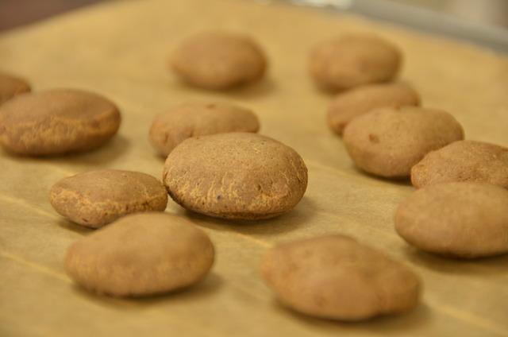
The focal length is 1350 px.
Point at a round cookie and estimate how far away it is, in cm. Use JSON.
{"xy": [339, 278], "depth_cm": 34.2}
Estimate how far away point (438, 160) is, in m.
0.422
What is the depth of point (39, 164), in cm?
45.4
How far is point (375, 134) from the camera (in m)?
0.446
